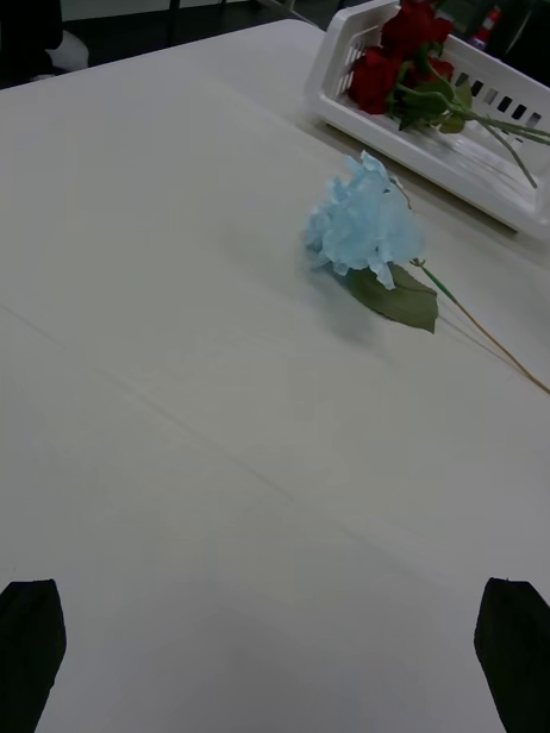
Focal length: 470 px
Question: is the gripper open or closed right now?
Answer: The gripper is open.

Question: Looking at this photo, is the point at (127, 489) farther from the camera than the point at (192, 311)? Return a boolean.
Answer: false

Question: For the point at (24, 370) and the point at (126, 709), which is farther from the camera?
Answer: point at (24, 370)

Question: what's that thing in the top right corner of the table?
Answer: It's a white plastic basket with red roses in it.

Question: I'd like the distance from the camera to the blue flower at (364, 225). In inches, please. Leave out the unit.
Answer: 14.8

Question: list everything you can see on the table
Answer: blue flower, white basket, red roses

